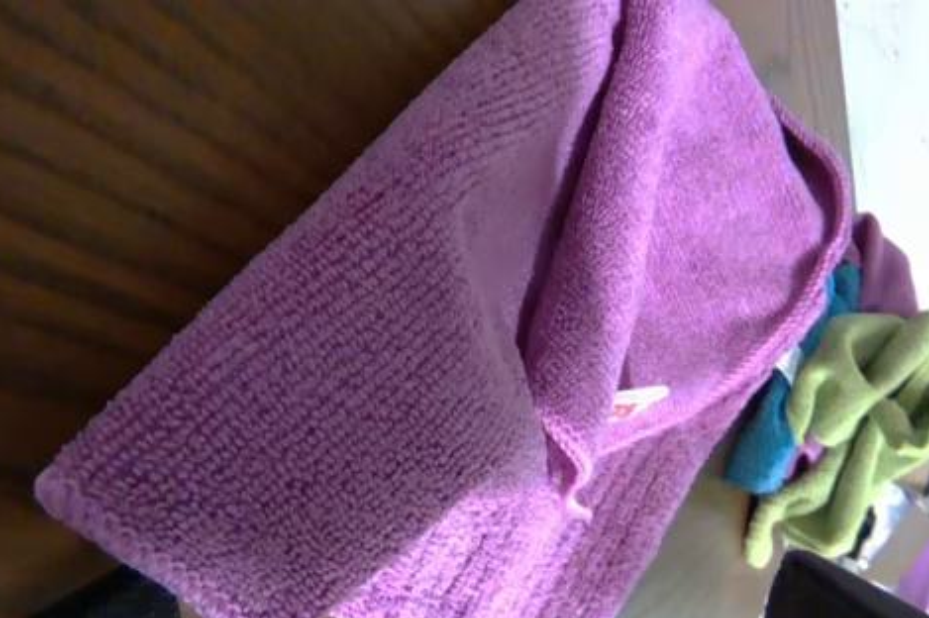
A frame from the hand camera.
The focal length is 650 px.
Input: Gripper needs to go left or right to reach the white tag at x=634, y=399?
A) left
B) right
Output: B)
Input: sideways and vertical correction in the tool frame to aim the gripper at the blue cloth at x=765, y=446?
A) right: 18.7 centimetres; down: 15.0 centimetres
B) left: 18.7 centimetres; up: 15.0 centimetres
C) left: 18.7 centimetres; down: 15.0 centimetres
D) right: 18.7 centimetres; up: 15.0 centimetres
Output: A)
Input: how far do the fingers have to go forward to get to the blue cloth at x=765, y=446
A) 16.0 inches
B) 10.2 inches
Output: B)
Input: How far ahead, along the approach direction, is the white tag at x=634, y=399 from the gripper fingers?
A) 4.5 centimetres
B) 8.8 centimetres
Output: B)
